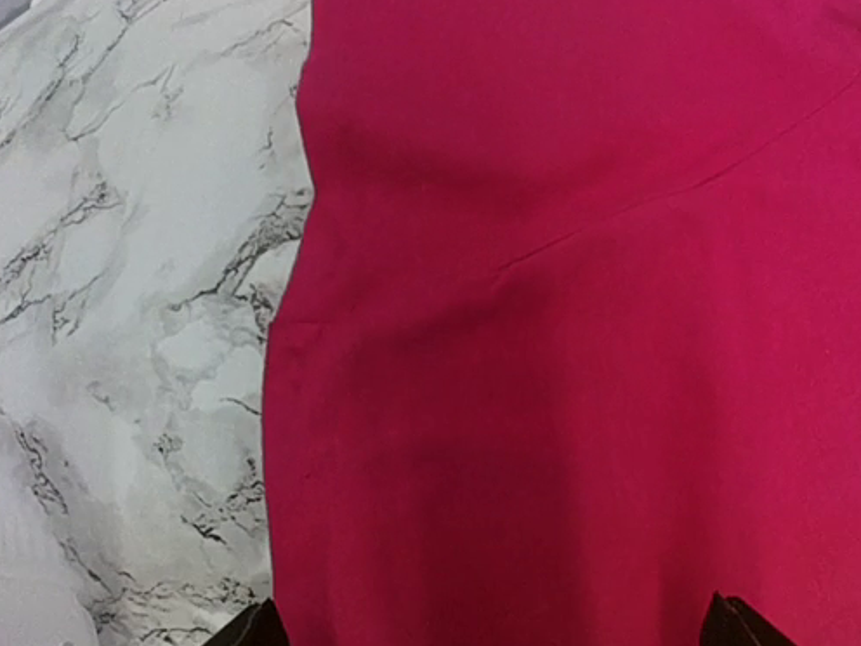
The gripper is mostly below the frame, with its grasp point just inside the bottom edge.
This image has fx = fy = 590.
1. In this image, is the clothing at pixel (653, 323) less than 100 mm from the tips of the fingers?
Yes
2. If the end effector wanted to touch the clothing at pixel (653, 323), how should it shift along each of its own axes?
Right 38 mm; up 33 mm; forward 61 mm
